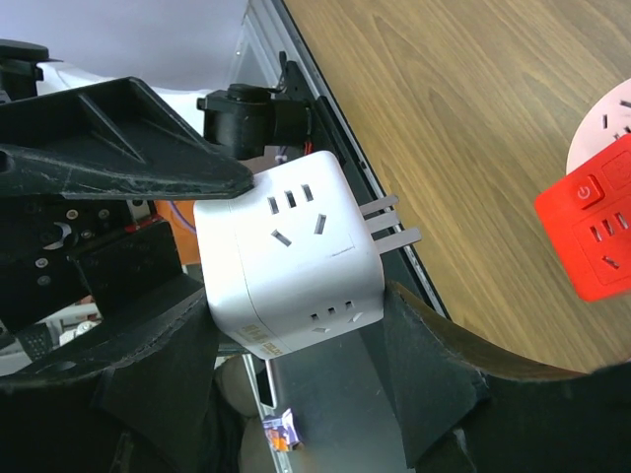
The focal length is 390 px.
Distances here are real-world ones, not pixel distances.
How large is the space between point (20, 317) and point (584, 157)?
325 millimetres

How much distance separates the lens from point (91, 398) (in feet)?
0.212

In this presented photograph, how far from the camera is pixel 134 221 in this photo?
0.668ft

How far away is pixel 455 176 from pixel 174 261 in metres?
0.257

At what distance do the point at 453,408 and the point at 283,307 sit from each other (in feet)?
0.219

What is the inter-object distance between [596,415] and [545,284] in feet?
0.977

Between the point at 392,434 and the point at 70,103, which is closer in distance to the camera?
the point at 70,103

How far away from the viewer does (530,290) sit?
1.006 feet

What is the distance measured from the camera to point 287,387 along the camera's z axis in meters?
0.696

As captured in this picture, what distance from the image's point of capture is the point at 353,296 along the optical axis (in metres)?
0.129

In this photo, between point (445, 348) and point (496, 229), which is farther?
point (496, 229)

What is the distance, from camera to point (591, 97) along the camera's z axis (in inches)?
10.13

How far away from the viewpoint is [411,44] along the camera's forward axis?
0.382 meters

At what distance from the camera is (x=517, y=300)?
317 millimetres

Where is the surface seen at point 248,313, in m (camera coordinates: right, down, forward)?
(-0.022, 0.024, 0.125)

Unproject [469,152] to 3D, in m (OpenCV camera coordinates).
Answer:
(0.134, -0.077, 0.340)

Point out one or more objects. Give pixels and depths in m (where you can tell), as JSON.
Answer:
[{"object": "prongs", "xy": [389, 222]}, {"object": "white cube adapter", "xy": [291, 261], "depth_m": 0.125}]

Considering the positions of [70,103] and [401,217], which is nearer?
[70,103]
